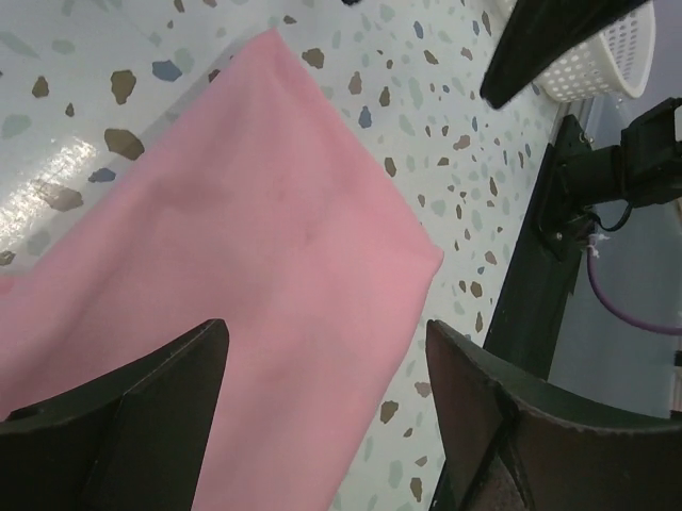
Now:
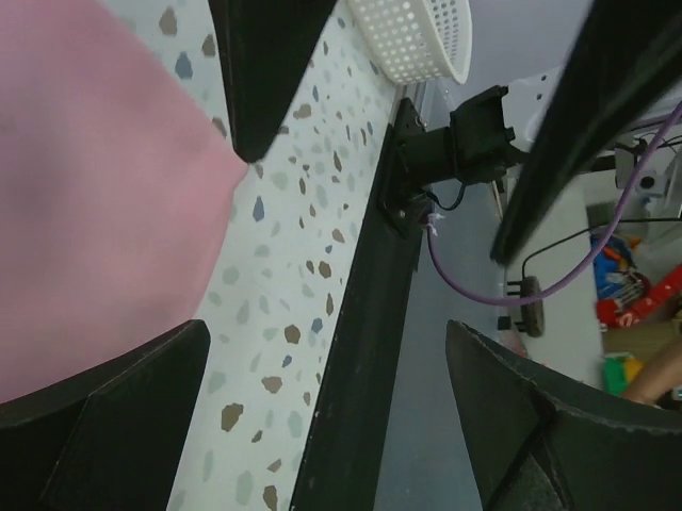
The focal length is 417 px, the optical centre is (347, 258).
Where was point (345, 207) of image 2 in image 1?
[499, 229]
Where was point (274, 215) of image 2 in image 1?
[432, 239]
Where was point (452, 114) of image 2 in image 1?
[623, 132]
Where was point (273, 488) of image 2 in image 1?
[419, 480]
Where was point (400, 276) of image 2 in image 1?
[553, 298]
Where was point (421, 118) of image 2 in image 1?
[586, 134]
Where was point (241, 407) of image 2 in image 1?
[396, 404]
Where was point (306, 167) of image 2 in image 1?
[463, 194]
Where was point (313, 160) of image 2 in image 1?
[470, 187]
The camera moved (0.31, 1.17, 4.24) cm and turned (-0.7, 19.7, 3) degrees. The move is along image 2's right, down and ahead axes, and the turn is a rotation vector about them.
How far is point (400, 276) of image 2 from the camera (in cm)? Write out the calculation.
Match in image 1: (553, 298)
Lens distortion: small
Without the rotation = (553, 298) rotated by (0.7, -19.7, -3) degrees = (397, 283)
Parallax in y = 283 - 276 = 7 px, too small to triangulate
Estimated depth ≈ 47.7 cm
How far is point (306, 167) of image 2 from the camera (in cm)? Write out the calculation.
Match in image 1: (463, 194)
Lens distortion: small
Without the rotation = (463, 194) rotated by (0.7, -19.7, -3) degrees = (313, 189)
Parallax in y = 189 - 167 = 22 px
Pixels from centre = 189 - 258 = -69 px
Depth = (focal length * move down - pixels from centre * move ahead) / parallax = (417 * 1.17 - (-69) * 4.24) / 22 = (487.89 - (-292.56)) / 22 = 780.45 / 22 = 35.5 cm
